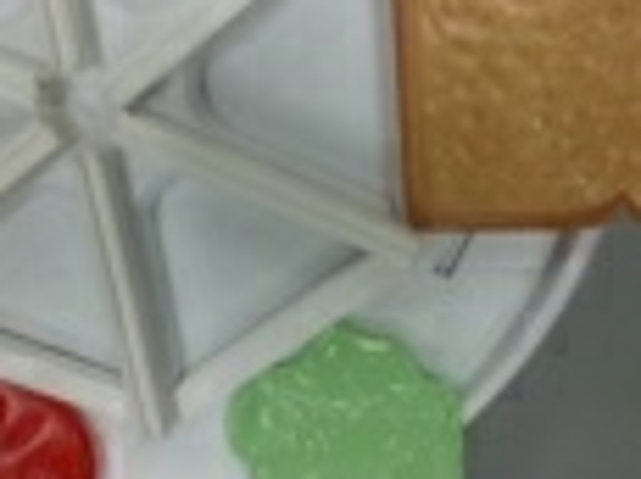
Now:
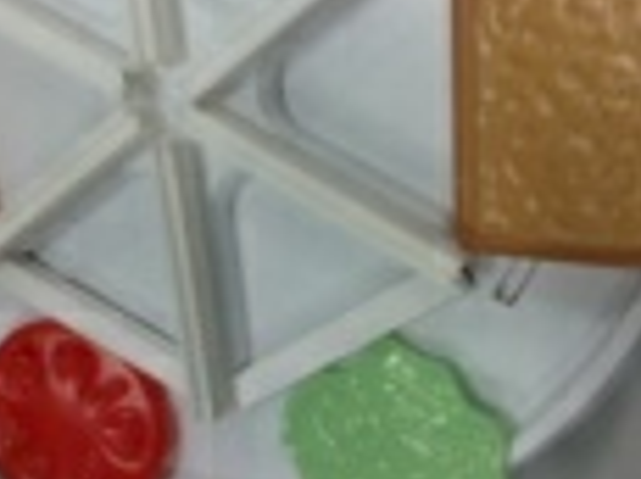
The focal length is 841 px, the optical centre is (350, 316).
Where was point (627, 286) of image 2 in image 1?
[554, 245]
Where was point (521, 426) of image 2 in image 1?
[466, 386]
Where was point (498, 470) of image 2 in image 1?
[457, 428]
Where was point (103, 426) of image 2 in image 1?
[23, 471]
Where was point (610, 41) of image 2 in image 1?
[552, 26]
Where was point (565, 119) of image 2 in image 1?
[513, 99]
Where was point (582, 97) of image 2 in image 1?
[528, 78]
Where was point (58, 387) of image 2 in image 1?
out of view
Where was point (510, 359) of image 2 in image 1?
[451, 325]
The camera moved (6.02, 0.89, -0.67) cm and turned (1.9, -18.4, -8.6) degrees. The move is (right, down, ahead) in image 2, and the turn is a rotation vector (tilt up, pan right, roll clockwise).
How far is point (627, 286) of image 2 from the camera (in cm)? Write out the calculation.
Same point in image 1: (554, 245)
Lens distortion: small
With the camera's turn undone = (554, 245) rotated by (-1.9, 18.4, 8.6) degrees = (882, 323)
Shift in x = 882 − 627 = 255 px
Pixels from centre = 882 − 350 = 532 px
Depth = (focal length × move right − pixels from centre × move ahead) / shift = (841 × 6.02 − 532 × (-0.67)) / 255 = (5062.82 − (-356.44)) / 255 = 5419.26 / 255 = 21.3 cm
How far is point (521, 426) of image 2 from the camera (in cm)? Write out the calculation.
Same point in image 1: (466, 386)
Lens distortion: small
With the camera's turn undone = (466, 386) rotated by (-1.9, 18.4, 8.6) degrees = (749, 463)
Shift in x = 749 − 521 = 228 px
Pixels from centre = 749 − 350 = 399 px
Depth = (focal length × move right − pixels from centre × move ahead) / shift = (841 × 6.02 − 399 × (-0.67)) / 228 = (5062.82 − (-267.33)) / 228 = 5330.15 / 228 = 23.4 cm
